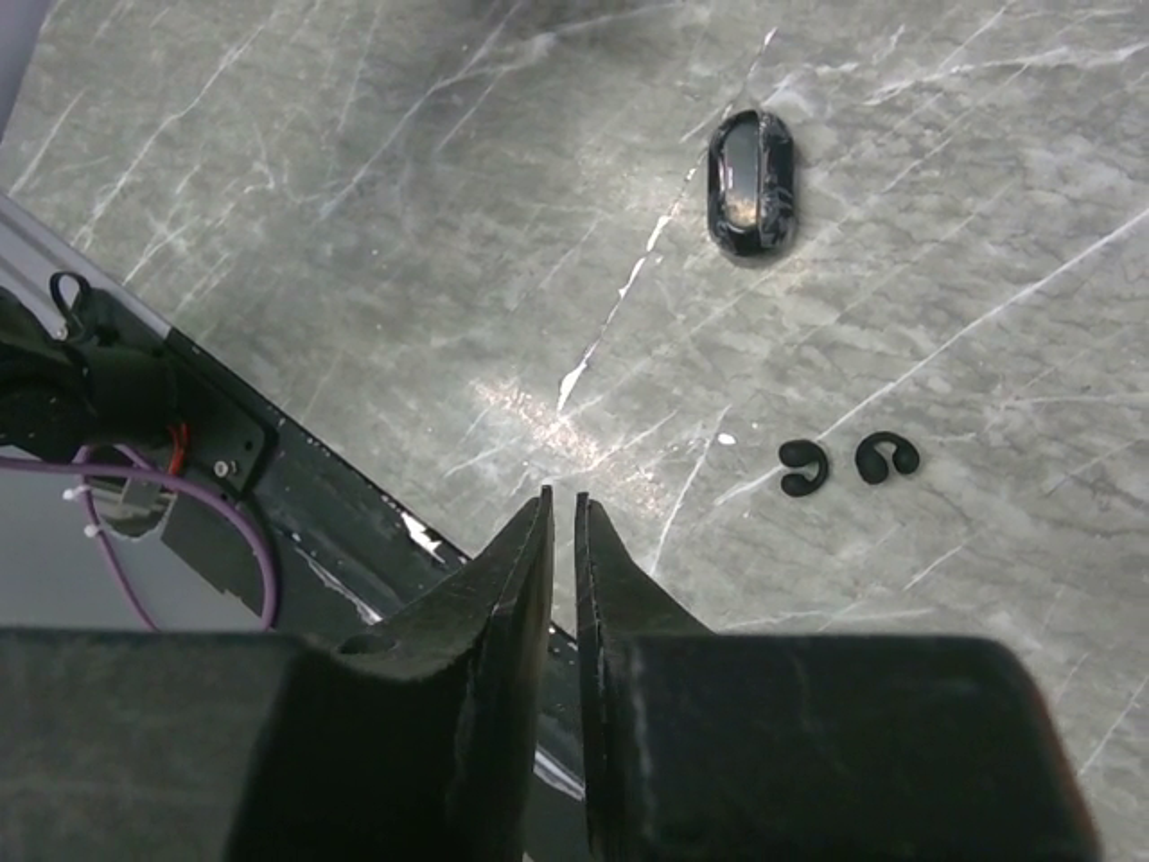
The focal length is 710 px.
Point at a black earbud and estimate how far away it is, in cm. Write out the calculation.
Position in the image: (871, 466)
Endpoints: (855, 464), (914, 447)
Size in pixels = √((914 − 855)² + (464 − 447)²) = 61 px
Physical size ≈ 2.6 cm
Distance from the camera = focal length × physical size ÷ size in pixels = 710 × 2.6 ÷ 61 = 30.3 cm
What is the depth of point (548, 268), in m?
0.380
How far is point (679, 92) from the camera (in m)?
0.354
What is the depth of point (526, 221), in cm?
38.4
